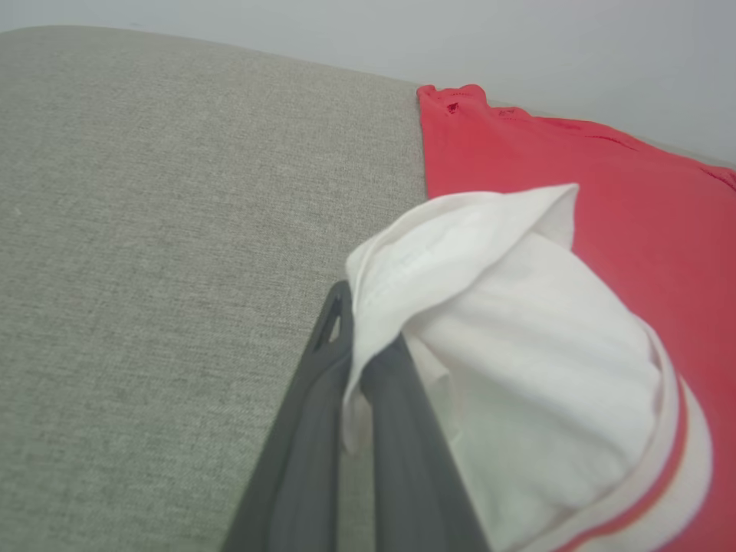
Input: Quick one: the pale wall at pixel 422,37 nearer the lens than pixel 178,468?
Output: No
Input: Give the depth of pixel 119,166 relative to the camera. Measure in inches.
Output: 7.7 inches
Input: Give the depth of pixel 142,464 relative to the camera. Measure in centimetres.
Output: 11.9 centimetres
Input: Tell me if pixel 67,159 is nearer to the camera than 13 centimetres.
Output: No
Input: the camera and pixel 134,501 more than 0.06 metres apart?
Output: Yes
